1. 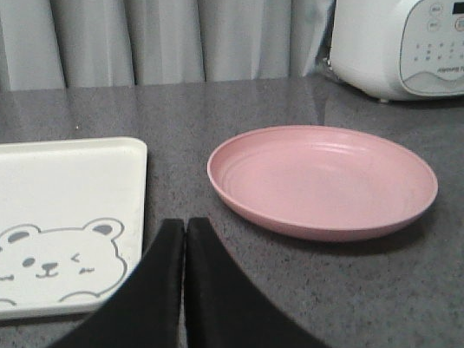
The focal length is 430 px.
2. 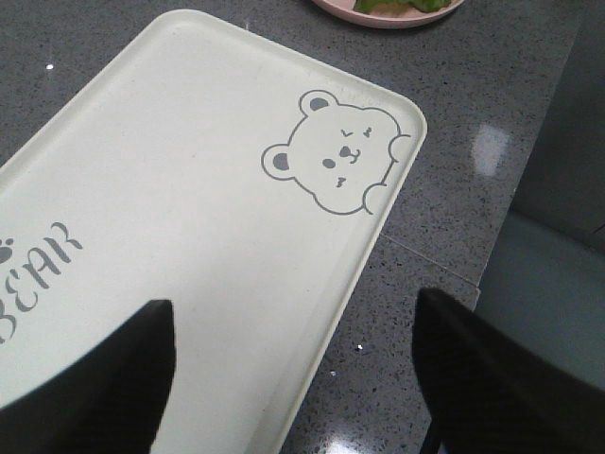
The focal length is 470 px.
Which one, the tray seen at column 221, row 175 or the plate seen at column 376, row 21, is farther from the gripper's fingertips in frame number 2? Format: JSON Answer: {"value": "plate"}
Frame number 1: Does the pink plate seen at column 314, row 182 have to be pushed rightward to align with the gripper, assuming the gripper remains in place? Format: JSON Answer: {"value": false}
